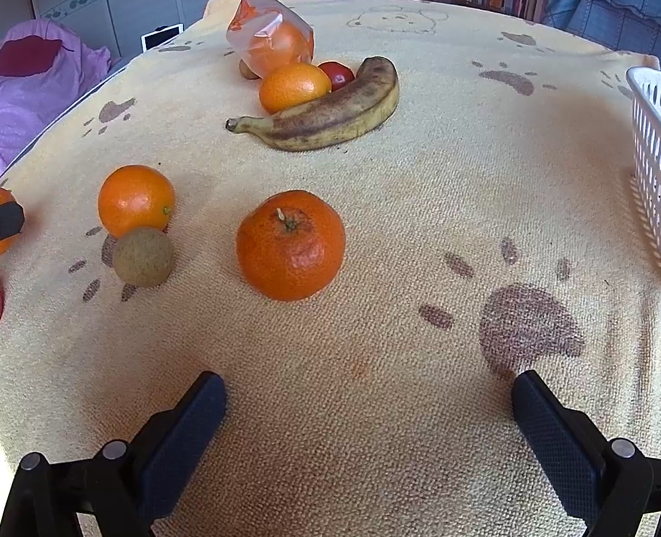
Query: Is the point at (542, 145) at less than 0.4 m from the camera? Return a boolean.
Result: True
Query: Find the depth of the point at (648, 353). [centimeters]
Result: It's about 9.8 cm away.
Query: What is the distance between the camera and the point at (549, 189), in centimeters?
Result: Around 15.9 cm.
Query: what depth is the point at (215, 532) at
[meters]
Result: It's 0.084 m away.
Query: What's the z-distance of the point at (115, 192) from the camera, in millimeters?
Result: The point at (115, 192) sits about 139 mm away.
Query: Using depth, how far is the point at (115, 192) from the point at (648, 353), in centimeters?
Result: Roughly 24.5 cm.
